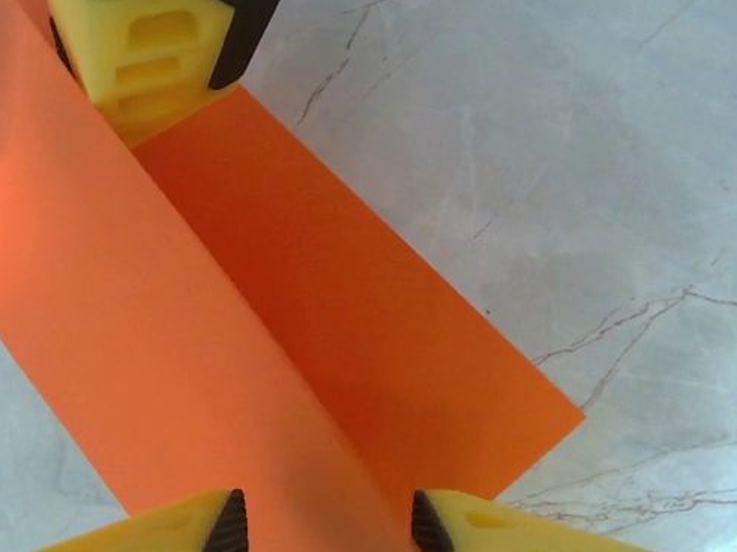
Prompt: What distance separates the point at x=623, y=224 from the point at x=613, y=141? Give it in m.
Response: Around 0.016 m

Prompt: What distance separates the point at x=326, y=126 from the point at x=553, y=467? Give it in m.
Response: Around 0.085 m

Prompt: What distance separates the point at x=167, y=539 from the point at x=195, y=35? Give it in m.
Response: Around 0.067 m

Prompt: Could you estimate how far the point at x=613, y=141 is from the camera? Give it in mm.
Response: Around 115 mm

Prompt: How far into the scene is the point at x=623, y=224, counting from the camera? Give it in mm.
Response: Around 114 mm

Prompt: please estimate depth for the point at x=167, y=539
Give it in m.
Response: Around 0.070 m

